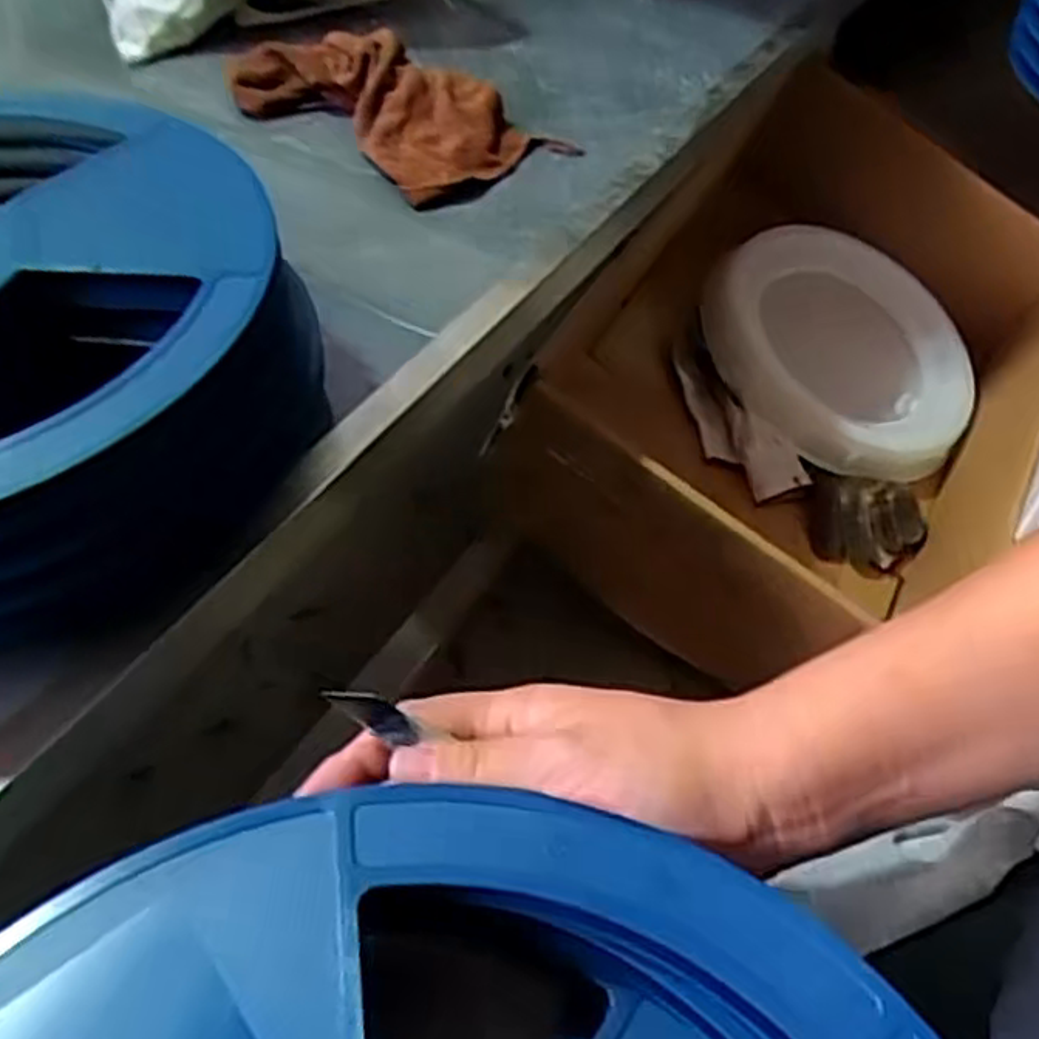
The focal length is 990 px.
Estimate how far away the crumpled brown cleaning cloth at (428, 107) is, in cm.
80.4
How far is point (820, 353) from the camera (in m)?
1.159
